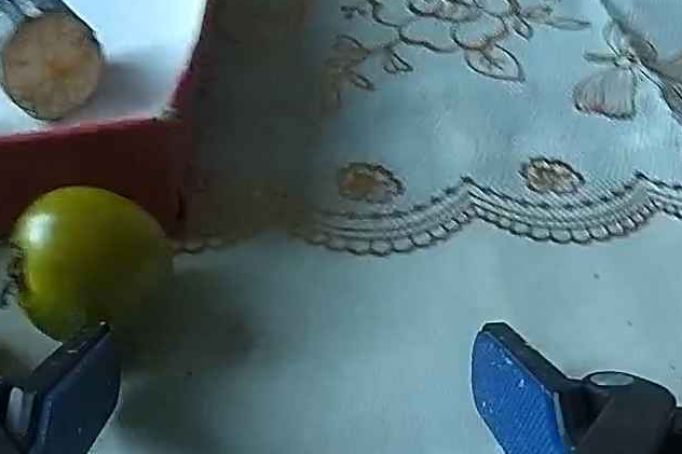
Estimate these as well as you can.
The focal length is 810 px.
Is the green fruit near (91, 257) narrow enough to fit between gripper fingers opened all the way to 20 millimeters? Answer in JSON.
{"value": false}
Which way, right or left, should the green fruit near (91, 257) be shifted to be centred horizontally in the image? Answer in JSON.
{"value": "right"}
